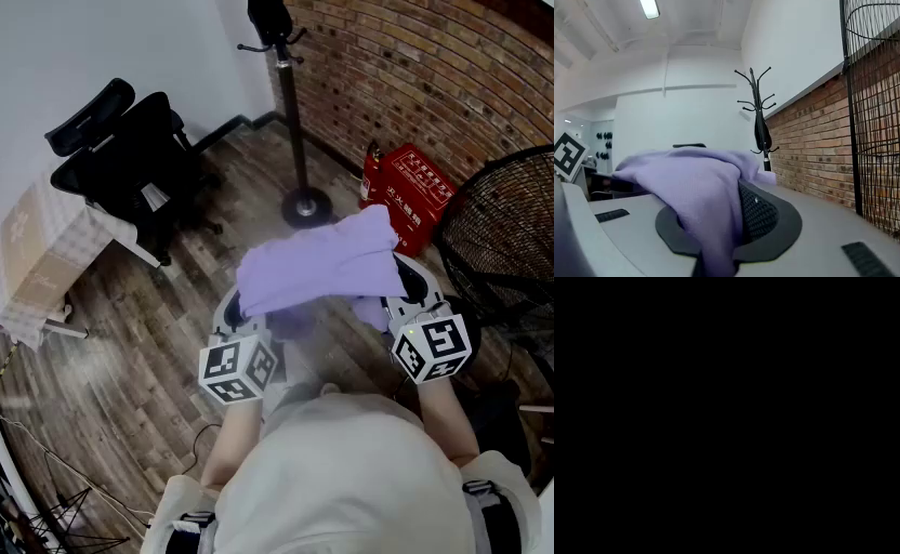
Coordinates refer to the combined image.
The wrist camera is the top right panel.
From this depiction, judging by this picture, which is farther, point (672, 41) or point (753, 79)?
point (672, 41)

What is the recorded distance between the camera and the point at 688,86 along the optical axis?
1669 mm

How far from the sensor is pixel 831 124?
58.6cm

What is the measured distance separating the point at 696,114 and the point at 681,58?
44.96 inches

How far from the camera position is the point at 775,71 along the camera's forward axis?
3.090 feet

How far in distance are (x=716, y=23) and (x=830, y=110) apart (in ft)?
7.130

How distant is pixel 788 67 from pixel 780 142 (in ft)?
2.727

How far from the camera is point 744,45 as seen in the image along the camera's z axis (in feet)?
5.382

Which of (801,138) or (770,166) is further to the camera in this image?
(801,138)

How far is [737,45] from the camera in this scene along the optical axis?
1.813 metres

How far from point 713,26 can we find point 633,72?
1.752 m

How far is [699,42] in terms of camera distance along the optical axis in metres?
1.705

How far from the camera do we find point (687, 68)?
167.1 cm

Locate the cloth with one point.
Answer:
[704, 195]

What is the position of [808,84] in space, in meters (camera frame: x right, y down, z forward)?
(0.551, -0.345, 0.590)

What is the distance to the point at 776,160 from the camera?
1.391 metres

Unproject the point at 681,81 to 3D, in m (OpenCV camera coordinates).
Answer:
(-0.762, -0.930, 1.643)

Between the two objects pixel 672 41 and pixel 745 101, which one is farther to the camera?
pixel 672 41
